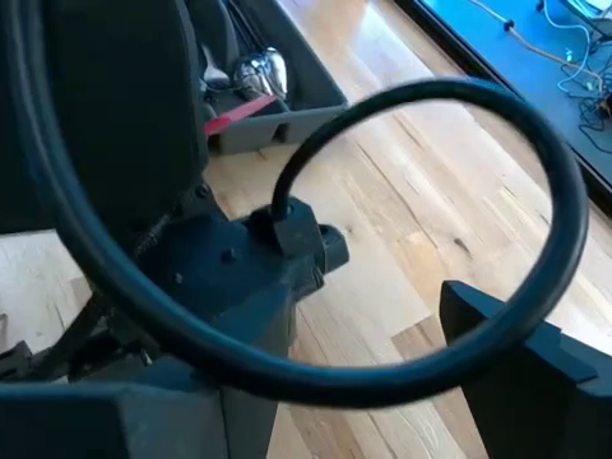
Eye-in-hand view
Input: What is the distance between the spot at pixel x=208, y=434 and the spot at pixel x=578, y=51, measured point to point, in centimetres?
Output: 332.4cm
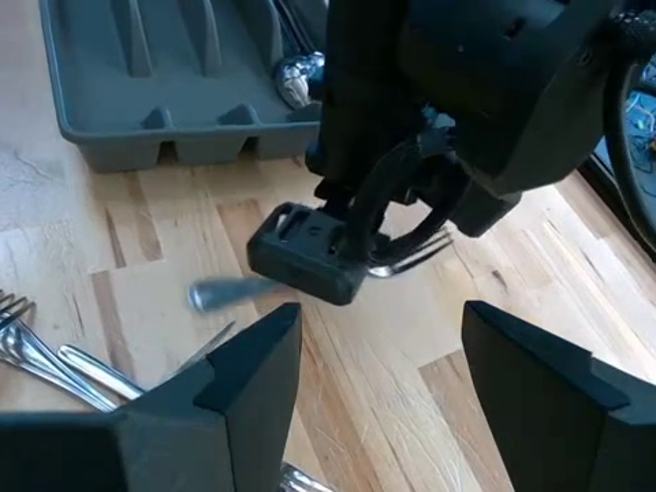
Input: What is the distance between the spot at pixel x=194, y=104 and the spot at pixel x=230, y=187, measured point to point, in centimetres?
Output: 9.0cm
